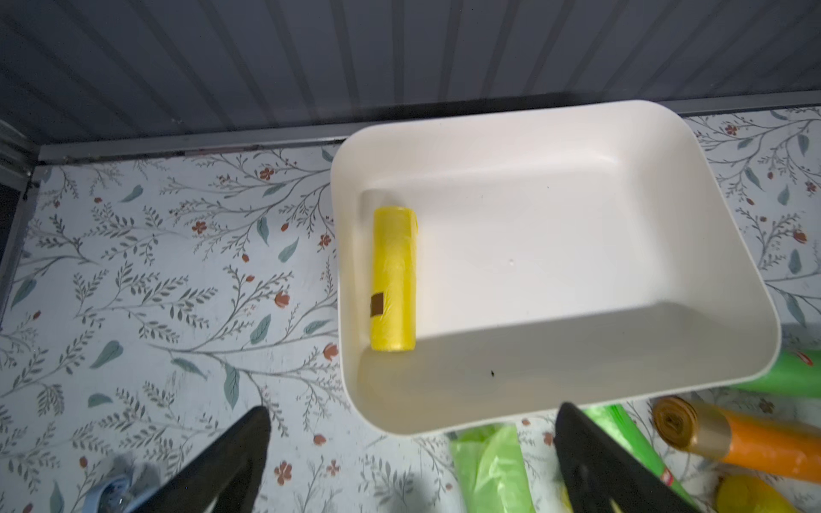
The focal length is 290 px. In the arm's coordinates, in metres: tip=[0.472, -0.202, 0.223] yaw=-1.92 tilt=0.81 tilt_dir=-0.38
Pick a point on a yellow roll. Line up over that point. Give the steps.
Yellow roll: at (391, 298)
Where the gripper would land: (402, 383)
Error right in the picture: about -0.011 m
Error up in the picture: about 0.071 m
Picture right, in the arm's axes = (cos(yaw), sin(yaw)) = (cos(-1.92), sin(-1.92)) = (-0.342, -0.940)
Picture up, in the arm's axes = (-sin(yaw), cos(yaw)) = (0.940, -0.342)
Move = error right * picture right + error up * picture up = -0.011 * (-0.342, -0.940) + 0.071 * (0.940, -0.342) = (0.071, -0.014) m
Goal = tip + move = (0.472, -0.202) + (0.071, -0.014) = (0.543, -0.216) m
Distance to move = sqrt(0.071^2 + (-0.014)^2) = 0.072 m
Lined up before the move (within 0.02 m)? 0.072 >= 0.02, so no
